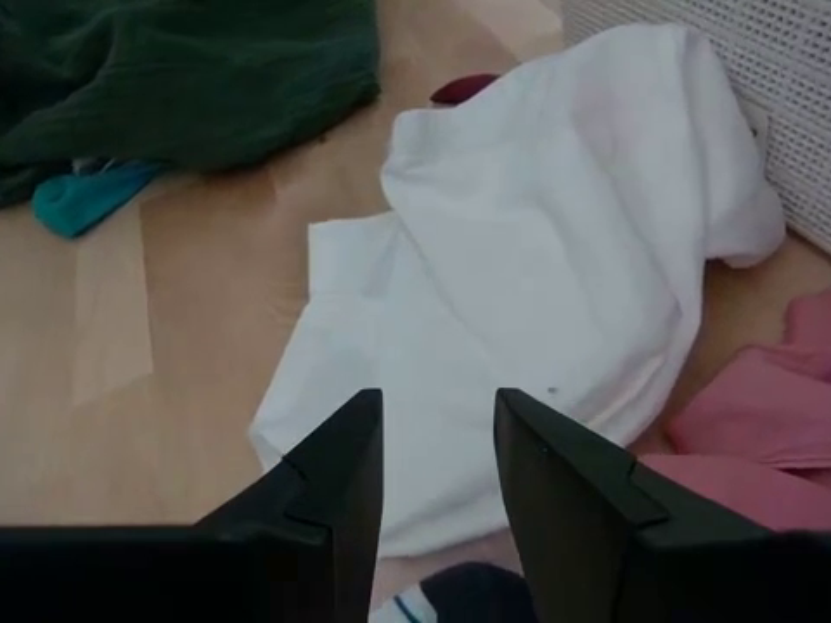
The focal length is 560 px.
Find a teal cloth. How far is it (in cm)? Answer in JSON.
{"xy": [96, 191], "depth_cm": 36.0}
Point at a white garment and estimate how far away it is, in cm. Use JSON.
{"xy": [521, 260], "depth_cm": 21.7}
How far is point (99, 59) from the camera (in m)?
0.336
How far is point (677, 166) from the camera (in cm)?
20.9
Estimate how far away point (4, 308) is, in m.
0.331
